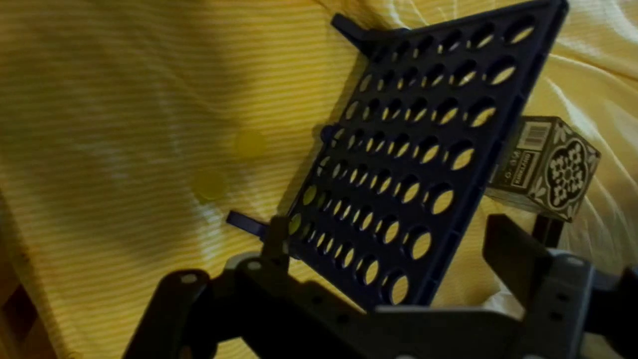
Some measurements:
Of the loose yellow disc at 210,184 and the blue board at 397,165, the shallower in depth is the blue board.
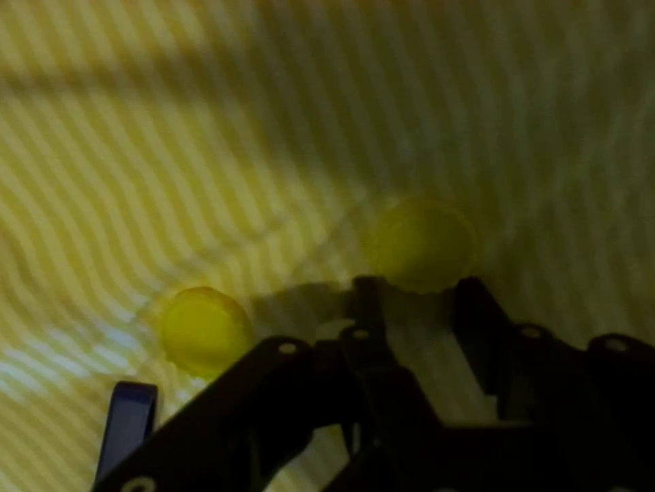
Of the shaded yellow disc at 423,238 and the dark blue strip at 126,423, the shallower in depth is the shaded yellow disc.
